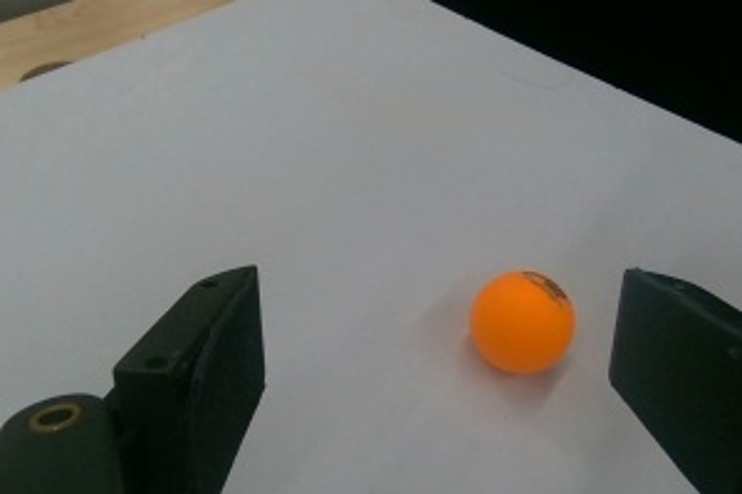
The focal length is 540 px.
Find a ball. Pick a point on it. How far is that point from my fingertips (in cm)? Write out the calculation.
Where the fingertips would meet: at (431, 306), depth ≈ 11.2 cm
Ball: at (523, 324), depth ≈ 19.4 cm
Ahead = object depth − fingertip depth = 19.4 − 11.2 = 8.2 cm
Right of the fingertips ≈ 4.1 cm
Down from the fingertips ≈ 0.8 cm
Total distance = √(ahead² + right² + down²) = √(8.2² + 4.1² + 0.8²) = 9.2 cm
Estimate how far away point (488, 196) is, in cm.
28.6
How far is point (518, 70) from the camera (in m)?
0.368
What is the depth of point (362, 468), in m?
0.189
